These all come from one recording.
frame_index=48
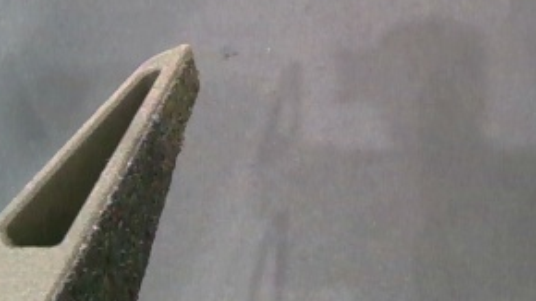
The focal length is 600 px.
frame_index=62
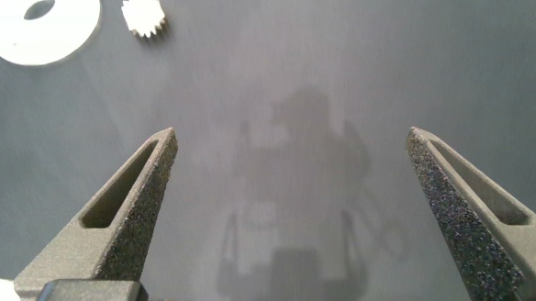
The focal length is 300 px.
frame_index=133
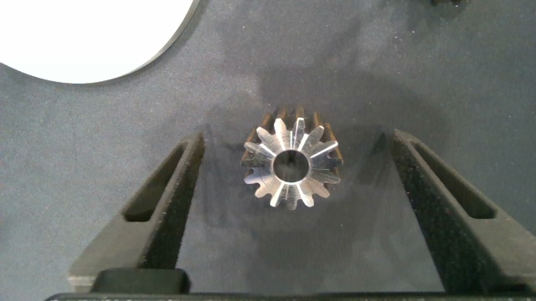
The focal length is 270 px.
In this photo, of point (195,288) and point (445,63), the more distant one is point (195,288).
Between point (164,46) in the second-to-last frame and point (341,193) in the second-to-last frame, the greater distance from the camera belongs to point (164,46) in the second-to-last frame.
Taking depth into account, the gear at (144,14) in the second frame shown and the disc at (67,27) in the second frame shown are 3.9 inches apart.
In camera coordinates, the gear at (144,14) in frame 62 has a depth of 12.4 inches.
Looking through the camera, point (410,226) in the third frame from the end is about 8.5 inches away.
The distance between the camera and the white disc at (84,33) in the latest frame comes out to 4.6 inches.
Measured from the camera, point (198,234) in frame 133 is 6.3 inches away.
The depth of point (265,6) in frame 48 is 10.0 inches.
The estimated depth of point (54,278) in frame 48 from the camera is 3.1 inches.
